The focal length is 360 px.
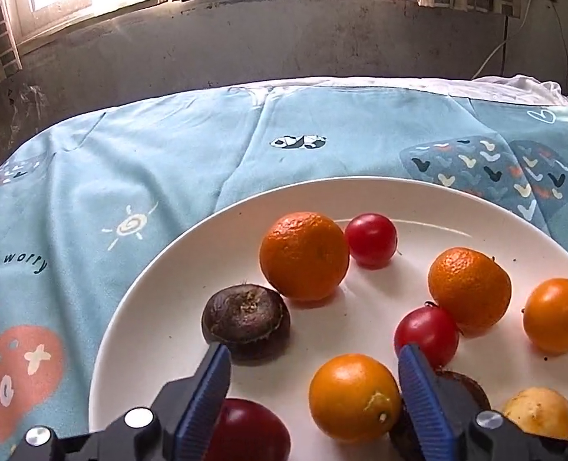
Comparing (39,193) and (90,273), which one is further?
(39,193)

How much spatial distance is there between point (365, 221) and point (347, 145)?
0.498 ft

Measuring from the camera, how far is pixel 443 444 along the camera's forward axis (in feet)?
0.212

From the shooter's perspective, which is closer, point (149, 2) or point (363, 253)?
point (363, 253)

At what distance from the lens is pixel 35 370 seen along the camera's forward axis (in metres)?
0.160

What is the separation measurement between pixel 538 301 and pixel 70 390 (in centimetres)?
23.9

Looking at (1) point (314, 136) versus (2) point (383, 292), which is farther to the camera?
(1) point (314, 136)

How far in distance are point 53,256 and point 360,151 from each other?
0.260 meters

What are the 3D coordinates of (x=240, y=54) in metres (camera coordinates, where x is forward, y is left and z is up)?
(0.862, 0.119, 0.459)

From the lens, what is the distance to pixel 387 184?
0.229 metres

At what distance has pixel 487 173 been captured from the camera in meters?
0.247

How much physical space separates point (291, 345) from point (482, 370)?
97 millimetres

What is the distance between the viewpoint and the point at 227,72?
89.0 centimetres

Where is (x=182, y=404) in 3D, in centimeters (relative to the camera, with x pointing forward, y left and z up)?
(8.0, 2.6, -4.3)

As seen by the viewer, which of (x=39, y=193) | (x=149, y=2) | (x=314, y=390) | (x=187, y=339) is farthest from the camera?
(x=149, y=2)

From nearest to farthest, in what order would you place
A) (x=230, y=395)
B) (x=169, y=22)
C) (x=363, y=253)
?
(x=230, y=395)
(x=363, y=253)
(x=169, y=22)

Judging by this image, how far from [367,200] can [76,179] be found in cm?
28.1

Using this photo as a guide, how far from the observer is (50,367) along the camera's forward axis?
16.3 cm

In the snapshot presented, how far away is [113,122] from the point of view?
44.8 centimetres

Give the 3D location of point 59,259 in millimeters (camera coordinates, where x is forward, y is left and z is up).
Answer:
(209, 152, -17)

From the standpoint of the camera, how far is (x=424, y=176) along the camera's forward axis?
25.3 centimetres

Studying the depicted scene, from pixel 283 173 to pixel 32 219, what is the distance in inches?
9.54

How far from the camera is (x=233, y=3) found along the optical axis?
77.6 centimetres
